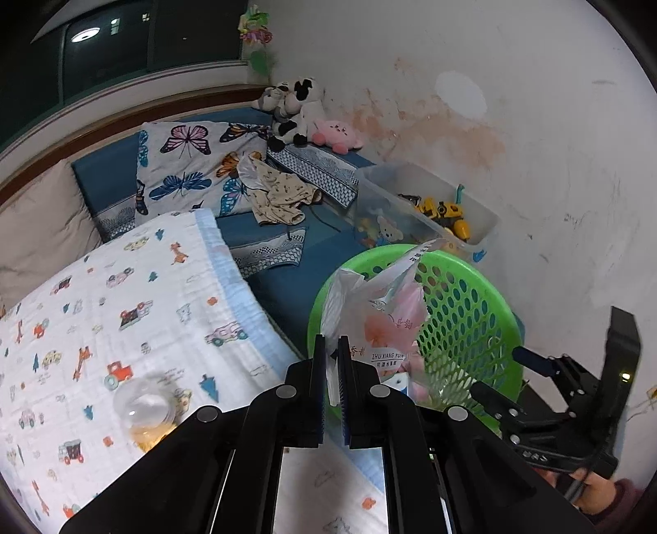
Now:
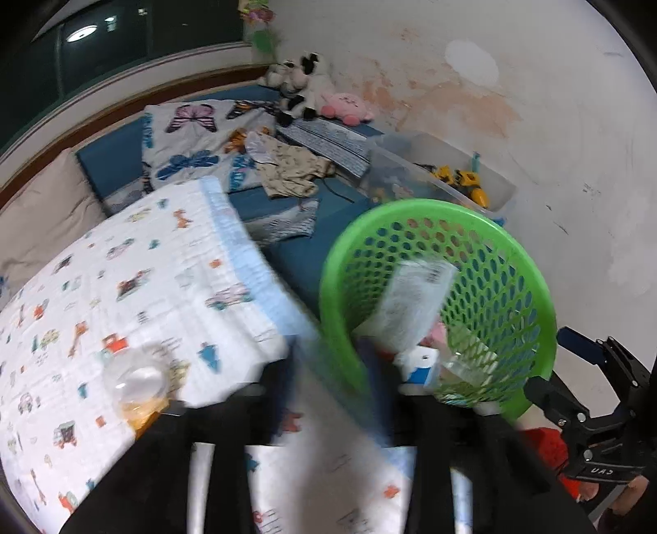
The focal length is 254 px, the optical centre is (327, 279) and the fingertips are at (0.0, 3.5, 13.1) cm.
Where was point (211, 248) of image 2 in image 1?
[208, 285]
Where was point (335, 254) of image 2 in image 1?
[323, 293]
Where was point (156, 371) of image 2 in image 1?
[162, 399]
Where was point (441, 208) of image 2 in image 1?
[420, 253]
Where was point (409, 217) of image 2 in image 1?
[390, 261]
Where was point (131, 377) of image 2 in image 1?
[138, 403]
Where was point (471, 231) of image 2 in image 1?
[447, 273]
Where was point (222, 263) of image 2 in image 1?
[219, 300]
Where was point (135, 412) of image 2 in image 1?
[144, 436]
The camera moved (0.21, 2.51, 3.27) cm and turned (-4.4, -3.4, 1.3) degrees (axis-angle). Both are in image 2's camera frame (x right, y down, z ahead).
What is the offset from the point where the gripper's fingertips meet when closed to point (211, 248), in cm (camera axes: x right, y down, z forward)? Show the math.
Match in image 1: (208, 285)
Lens distortion: too large to triangulate
Depth ~ 28.0 cm
Right of the camera ~ -13.9 cm
Down from the camera ~ -3.8 cm
From the fingertips = (right, down, depth) - fingertips = (-13.9, -3.8, 28.0) - (0.0, 3.5, 13.1) = (-13.9, -7.3, 14.9) cm
Would the fingertips close on that exact spot? no
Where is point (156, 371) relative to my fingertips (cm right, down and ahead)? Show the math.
Match in image 1: (162, 399)
Lens distortion: too large to triangulate
Depth ~ 18.4 cm
Right of the camera ~ -15.9 cm
Down from the camera ~ 8.5 cm
From the fingertips = (right, down, depth) - fingertips = (-15.9, 8.5, 18.4) - (0.0, 3.5, 13.1) = (-15.9, 5.0, 5.3) cm
Would the fingertips close on that exact spot? no
